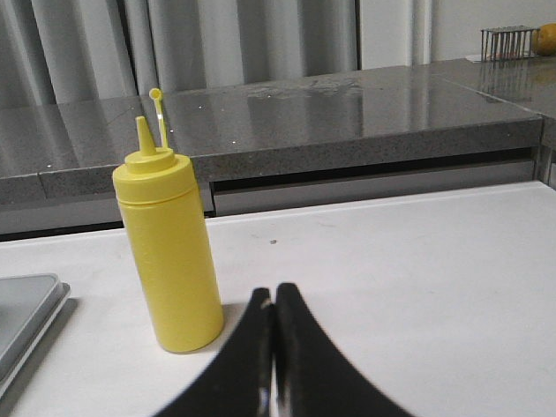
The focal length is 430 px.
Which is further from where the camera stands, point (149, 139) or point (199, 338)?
point (199, 338)

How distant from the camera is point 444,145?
0.58m

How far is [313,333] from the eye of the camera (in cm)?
8.8

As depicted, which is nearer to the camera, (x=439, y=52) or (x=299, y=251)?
(x=299, y=251)

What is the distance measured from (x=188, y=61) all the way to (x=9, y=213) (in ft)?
2.19

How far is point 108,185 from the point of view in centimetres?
59.4

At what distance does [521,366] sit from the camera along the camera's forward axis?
13.02 inches

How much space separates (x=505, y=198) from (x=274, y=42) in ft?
2.53

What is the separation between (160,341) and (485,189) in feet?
1.55

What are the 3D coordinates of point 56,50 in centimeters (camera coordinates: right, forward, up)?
(-55.7, 109.2, 39.8)

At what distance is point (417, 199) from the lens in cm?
60.6

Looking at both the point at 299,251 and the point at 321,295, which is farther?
the point at 299,251

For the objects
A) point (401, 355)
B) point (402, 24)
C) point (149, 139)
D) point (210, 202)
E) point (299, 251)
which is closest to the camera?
point (149, 139)

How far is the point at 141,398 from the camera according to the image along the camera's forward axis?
341 millimetres

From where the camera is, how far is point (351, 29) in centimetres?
107.9

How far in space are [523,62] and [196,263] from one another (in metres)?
0.93

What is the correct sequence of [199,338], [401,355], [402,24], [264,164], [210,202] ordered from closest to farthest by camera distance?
[401,355]
[199,338]
[264,164]
[210,202]
[402,24]

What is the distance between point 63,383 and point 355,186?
16.66 inches

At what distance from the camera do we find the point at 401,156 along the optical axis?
588 mm

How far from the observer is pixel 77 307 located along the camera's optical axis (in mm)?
461

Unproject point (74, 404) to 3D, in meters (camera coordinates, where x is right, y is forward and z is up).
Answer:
(-0.158, 0.342, -0.152)

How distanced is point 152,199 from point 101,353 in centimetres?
16.9

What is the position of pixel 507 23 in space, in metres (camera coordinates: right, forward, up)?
(0.562, 1.074, 0.455)
